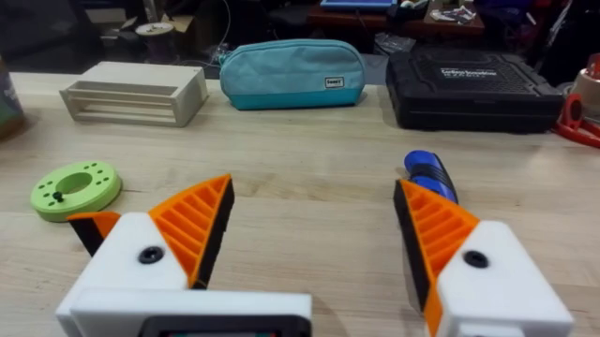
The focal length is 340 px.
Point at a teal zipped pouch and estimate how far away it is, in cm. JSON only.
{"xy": [292, 73], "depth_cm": 55.1}
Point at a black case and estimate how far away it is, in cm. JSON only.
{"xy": [473, 86], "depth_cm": 50.8}
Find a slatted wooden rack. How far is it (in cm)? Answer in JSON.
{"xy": [134, 93], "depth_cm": 52.8}
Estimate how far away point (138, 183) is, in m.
0.43
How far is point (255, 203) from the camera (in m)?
0.40
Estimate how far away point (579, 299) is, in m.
0.31
